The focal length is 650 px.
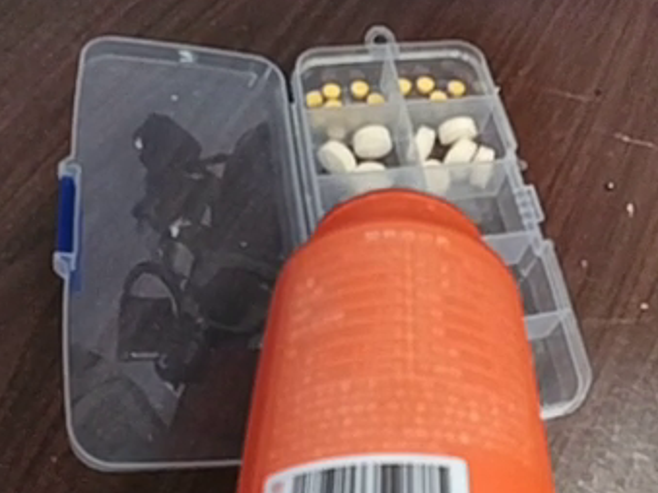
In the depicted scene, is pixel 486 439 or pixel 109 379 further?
pixel 109 379

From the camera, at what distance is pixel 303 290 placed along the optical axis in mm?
111

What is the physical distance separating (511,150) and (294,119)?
0.224 ft

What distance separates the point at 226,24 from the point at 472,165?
0.370 feet

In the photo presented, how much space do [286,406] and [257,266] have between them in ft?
0.303

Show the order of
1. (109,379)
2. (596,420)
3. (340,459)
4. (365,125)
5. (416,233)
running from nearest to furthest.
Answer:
(340,459), (416,233), (109,379), (596,420), (365,125)

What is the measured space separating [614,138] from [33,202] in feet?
0.666

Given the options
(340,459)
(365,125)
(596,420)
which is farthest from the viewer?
(365,125)

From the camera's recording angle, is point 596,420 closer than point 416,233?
No

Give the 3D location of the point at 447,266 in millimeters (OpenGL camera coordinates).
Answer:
(20, -3, -107)

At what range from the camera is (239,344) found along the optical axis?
171 mm

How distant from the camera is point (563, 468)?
0.544 ft

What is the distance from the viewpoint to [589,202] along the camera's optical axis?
207mm

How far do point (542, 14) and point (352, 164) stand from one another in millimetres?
122

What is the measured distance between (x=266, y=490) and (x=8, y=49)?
0.220 metres

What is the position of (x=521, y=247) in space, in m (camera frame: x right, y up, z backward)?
(0.055, 0.000, -0.181)

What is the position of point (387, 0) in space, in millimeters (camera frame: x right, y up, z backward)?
(22, 98, -249)

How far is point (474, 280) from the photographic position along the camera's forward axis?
0.108 metres

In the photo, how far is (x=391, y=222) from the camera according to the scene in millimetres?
116

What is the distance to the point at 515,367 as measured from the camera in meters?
0.098

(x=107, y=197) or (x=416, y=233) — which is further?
(x=107, y=197)

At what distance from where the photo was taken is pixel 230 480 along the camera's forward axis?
163 millimetres

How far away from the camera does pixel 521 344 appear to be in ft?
0.343
